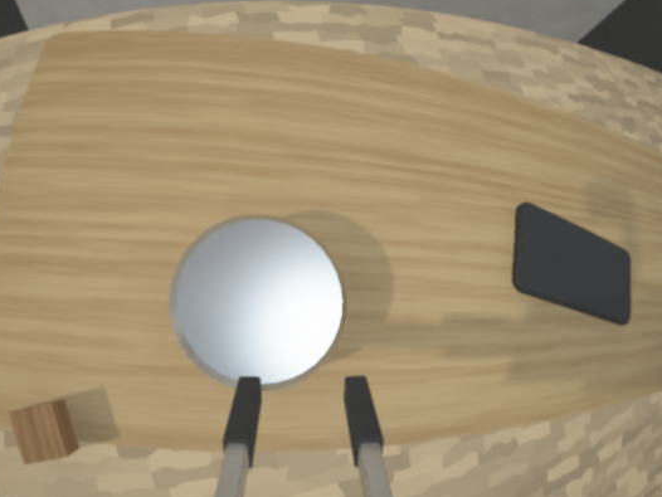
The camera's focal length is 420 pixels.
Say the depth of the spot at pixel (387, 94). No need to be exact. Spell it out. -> twenty-eight centimetres
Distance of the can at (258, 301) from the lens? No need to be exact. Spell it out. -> nineteen centimetres
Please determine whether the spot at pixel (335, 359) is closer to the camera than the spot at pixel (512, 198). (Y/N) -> Y
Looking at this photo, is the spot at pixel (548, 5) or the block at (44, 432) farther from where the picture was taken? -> the spot at pixel (548, 5)
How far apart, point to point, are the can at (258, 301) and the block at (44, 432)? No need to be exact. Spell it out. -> thirteen centimetres
